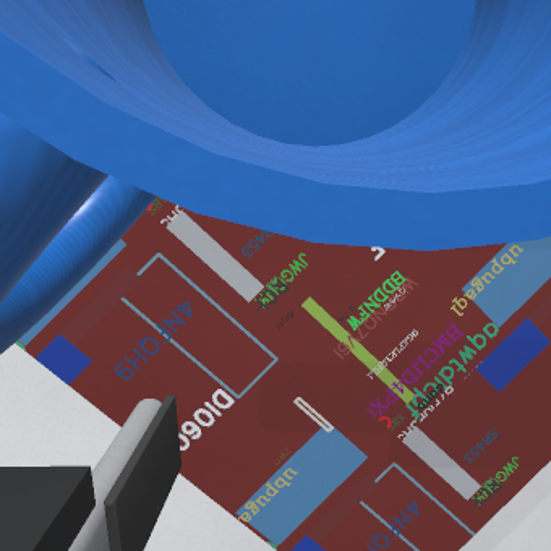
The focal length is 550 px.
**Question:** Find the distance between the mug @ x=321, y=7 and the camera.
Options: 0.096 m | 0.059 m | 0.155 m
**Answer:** 0.096 m

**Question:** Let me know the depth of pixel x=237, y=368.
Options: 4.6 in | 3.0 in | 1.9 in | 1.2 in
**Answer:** 4.6 in

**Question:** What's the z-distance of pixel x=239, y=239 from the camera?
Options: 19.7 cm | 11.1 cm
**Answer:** 11.1 cm

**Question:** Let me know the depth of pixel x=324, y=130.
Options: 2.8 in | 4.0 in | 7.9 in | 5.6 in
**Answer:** 4.0 in

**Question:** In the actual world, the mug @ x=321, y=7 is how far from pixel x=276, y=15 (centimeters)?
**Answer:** 0.8 cm.

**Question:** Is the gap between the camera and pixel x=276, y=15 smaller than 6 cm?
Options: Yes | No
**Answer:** No

